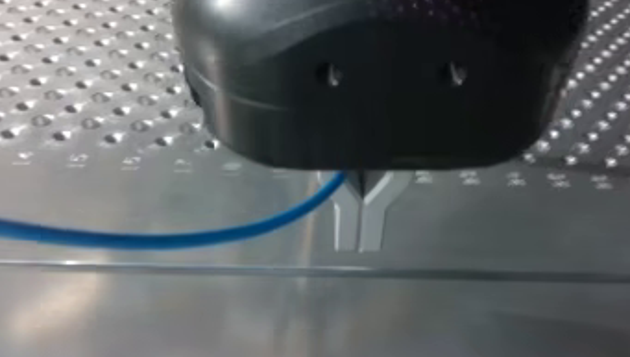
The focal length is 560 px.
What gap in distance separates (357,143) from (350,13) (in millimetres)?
20

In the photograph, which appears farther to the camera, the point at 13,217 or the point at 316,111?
the point at 13,217

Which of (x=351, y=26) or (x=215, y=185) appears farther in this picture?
(x=215, y=185)

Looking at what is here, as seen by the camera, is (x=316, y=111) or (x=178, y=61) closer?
(x=316, y=111)

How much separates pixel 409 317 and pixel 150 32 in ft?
0.699

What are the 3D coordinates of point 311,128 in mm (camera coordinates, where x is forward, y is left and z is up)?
(84, 1, 7)

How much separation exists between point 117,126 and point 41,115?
0.105 feet

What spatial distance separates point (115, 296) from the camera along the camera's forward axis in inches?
6.80

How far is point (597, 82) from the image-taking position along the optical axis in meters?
0.320

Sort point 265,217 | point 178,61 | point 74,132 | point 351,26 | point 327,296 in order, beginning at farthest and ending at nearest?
1. point 178,61
2. point 74,132
3. point 265,217
4. point 327,296
5. point 351,26

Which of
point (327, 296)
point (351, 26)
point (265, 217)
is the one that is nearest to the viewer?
point (351, 26)

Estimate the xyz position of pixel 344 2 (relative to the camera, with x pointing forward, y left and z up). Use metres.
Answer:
(0.073, -0.004, 0.022)

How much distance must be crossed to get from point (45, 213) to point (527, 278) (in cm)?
17.1

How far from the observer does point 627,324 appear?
0.186 meters

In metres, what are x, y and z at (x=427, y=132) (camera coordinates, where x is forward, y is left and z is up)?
(0.085, -0.017, 0.007)

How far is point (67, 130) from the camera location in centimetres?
23.4

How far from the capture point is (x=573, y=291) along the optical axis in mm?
195

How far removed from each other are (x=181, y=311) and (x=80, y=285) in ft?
0.110

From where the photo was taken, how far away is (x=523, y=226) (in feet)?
0.718

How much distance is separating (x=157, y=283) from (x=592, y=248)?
0.160 meters

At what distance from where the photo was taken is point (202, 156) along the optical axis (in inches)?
9.10

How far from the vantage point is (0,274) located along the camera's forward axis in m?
0.175

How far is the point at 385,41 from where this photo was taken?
0.075 m
